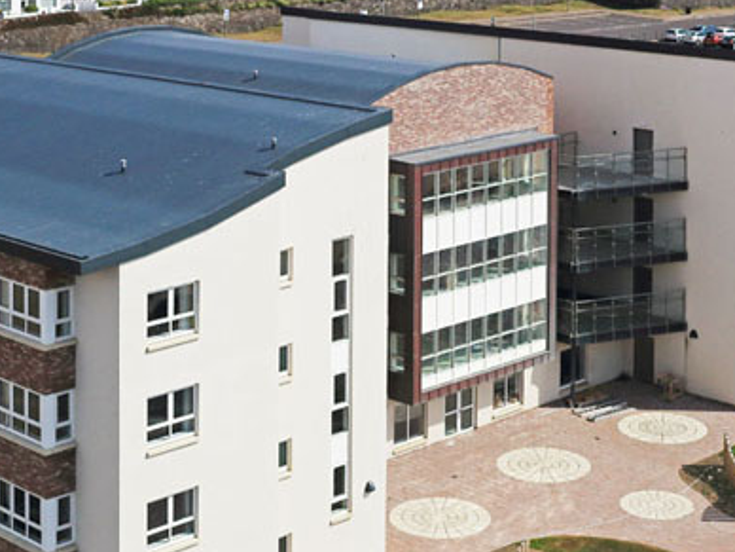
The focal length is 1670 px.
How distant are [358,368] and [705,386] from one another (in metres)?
16.6

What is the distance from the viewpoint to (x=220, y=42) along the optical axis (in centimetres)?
5053

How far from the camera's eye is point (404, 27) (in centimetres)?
5533

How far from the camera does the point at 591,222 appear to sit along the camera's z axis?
52200 millimetres

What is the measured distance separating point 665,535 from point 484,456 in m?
6.70

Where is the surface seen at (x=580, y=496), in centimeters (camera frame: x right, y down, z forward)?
(561, 579, 4401)

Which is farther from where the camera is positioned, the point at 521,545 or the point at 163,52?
the point at 163,52

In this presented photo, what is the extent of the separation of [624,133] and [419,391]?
12.3 meters

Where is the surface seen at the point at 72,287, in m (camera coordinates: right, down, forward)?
(-5.82, 0.22, 32.99)

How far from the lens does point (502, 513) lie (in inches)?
1687

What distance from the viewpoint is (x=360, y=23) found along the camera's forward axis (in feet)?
186

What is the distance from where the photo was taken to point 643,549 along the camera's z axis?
40739 mm

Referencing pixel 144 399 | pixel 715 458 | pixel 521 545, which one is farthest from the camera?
pixel 715 458

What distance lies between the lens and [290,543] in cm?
3739

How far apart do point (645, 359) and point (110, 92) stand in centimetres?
2013

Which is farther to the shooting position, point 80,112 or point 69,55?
point 69,55

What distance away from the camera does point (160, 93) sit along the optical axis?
136ft

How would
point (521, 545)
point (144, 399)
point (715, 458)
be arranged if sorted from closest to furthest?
1. point (144, 399)
2. point (521, 545)
3. point (715, 458)

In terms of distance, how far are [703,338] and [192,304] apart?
2249 centimetres

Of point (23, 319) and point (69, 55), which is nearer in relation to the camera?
point (23, 319)

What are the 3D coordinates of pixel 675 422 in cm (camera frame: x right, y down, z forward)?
(910, 432, 4960)

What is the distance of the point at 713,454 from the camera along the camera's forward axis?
155 feet

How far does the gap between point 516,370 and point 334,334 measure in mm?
10889
